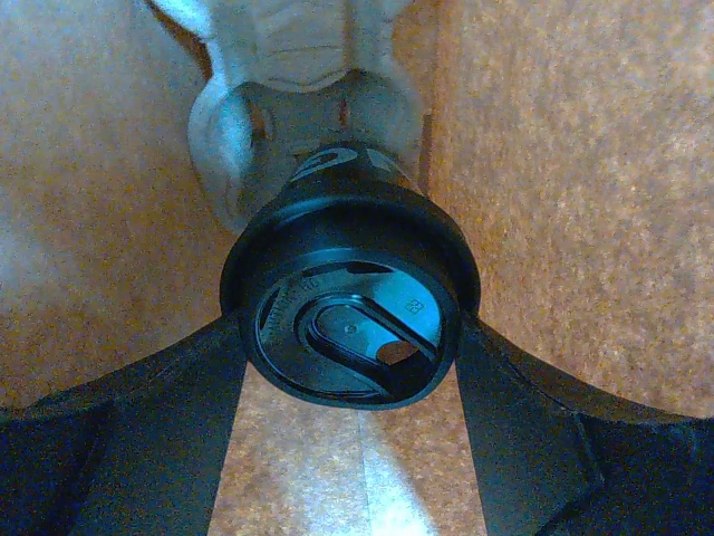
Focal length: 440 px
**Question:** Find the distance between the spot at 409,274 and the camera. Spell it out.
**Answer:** twelve centimetres

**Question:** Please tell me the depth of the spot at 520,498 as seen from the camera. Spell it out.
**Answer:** three centimetres

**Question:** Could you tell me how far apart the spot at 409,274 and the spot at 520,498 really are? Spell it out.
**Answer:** ten centimetres

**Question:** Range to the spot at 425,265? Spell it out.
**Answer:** thirteen centimetres

